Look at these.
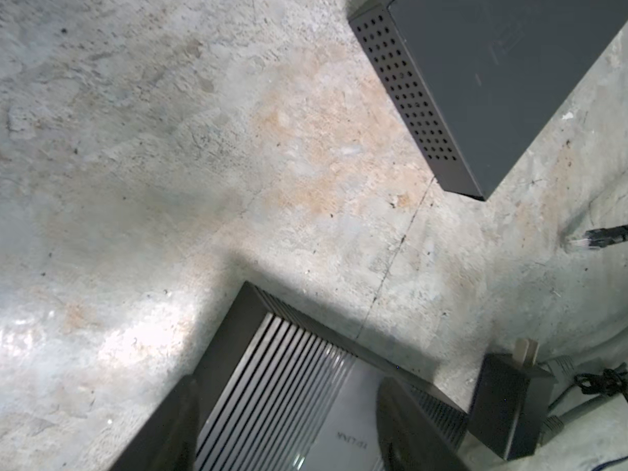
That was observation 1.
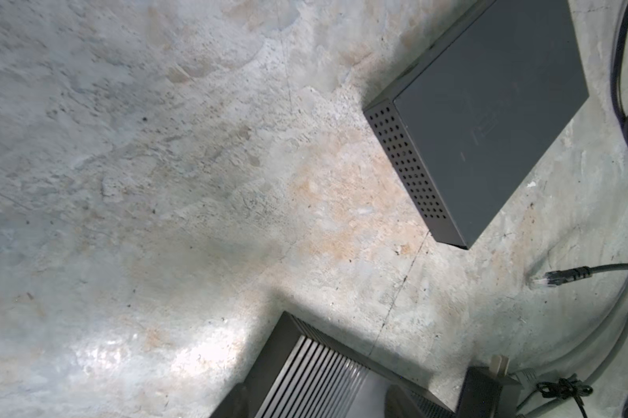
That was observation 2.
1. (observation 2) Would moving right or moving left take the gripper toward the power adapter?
right
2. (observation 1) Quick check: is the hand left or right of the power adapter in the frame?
left
